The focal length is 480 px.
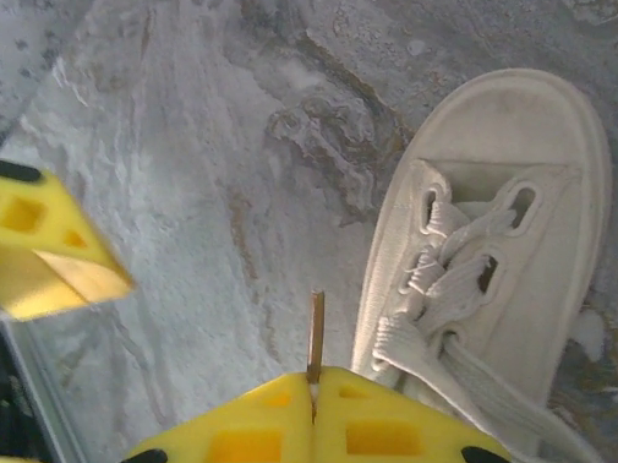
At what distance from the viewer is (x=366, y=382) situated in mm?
86

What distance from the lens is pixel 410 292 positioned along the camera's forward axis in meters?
0.184

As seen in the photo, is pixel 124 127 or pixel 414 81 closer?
pixel 414 81

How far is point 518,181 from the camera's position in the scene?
7.35 inches

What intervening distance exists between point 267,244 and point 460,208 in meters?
0.144

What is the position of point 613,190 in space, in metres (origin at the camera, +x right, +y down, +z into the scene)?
(0.139, -0.019, 0.217)

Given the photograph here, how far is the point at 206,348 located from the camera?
0.320m

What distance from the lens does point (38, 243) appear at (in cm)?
12.1

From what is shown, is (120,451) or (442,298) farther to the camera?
(120,451)

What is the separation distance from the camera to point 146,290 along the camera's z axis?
360 mm

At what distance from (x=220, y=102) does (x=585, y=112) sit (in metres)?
0.252

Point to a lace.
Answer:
(315, 338)

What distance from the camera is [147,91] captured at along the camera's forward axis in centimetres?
40.9

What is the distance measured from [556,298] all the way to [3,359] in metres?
0.458

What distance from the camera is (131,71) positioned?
0.426 m

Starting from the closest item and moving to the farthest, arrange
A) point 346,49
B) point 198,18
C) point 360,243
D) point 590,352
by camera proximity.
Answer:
1. point 590,352
2. point 360,243
3. point 346,49
4. point 198,18

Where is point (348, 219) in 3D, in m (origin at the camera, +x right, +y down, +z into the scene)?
(0.023, -0.007, 0.284)

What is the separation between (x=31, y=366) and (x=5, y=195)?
1.147 feet
